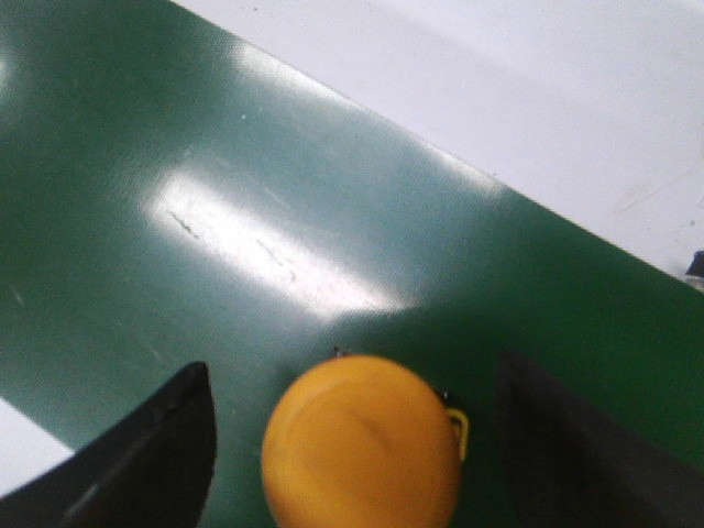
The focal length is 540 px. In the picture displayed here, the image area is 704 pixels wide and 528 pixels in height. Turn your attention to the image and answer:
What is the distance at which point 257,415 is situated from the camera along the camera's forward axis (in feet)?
0.58

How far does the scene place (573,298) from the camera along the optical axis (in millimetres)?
175

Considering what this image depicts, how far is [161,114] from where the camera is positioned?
197 millimetres

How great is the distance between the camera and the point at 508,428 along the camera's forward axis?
0.350ft

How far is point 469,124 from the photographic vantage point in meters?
0.26

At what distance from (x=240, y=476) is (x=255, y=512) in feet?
0.04

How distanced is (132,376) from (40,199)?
7.2cm

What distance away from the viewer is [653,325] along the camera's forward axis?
0.17 meters

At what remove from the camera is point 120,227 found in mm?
191

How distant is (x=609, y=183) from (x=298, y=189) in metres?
0.15

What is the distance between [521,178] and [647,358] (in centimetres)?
10.9

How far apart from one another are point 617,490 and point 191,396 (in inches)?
2.73

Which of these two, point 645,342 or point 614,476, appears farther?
point 645,342

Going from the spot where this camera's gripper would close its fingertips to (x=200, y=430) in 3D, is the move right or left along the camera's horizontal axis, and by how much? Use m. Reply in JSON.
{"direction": "left", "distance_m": 0.031}

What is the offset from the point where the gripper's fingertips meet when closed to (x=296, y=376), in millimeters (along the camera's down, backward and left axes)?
(9, -62, 20)

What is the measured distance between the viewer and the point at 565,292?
0.575 ft

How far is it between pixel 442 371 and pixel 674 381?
0.231 ft

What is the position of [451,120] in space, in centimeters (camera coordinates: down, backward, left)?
(-6.3, -26.2, -5.0)

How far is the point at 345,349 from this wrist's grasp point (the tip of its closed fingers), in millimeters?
62

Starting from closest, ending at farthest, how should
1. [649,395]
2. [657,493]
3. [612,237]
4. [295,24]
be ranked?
1. [657,493]
2. [649,395]
3. [612,237]
4. [295,24]

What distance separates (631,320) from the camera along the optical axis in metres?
0.17

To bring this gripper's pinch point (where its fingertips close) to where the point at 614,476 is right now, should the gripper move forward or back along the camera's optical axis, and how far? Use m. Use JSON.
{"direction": "back", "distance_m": 0.047}

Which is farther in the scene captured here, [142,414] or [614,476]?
[142,414]

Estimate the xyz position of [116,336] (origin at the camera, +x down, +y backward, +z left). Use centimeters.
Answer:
(2.9, -18.5, 7.9)

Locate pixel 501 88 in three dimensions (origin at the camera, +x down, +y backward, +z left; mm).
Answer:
(-79, -264, -74)

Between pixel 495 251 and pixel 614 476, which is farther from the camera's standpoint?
pixel 495 251

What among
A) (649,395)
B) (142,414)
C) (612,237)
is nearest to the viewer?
(142,414)
